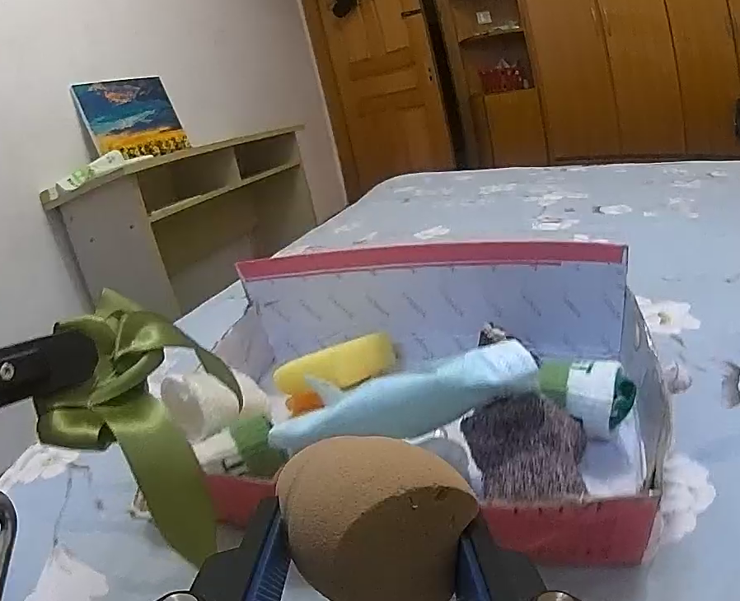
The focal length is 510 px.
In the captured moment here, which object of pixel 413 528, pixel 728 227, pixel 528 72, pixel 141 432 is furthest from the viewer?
pixel 528 72

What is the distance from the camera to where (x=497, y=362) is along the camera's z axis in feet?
0.690

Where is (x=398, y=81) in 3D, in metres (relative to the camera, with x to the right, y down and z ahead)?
(0.181, -1.443, 3.108)

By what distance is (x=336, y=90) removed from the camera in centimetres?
338.0

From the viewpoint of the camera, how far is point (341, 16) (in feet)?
10.125

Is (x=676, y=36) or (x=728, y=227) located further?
(x=676, y=36)

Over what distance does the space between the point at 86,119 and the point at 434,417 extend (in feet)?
5.810

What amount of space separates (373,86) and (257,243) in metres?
1.516

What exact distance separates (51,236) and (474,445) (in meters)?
1.602

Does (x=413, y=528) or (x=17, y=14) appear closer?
(x=413, y=528)

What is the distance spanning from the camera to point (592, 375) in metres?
0.247

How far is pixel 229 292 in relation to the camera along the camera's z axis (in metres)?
0.707

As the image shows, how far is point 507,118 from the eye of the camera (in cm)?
279.1

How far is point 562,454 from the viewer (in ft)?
0.681

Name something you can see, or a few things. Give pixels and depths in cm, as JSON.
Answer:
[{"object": "light blue soft roll", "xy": [396, 399], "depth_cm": 21.2}, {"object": "red cardboard box", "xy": [569, 527], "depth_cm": 18.3}, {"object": "green ribbon bow", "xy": [124, 370], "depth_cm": 17.2}, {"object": "brown egg-shaped sponge", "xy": [380, 527], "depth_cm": 9.3}]

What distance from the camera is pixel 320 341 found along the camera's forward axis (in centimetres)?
39.2

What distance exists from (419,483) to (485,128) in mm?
3141

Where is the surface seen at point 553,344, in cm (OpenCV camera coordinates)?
(12.6, 2.8, 33.1)
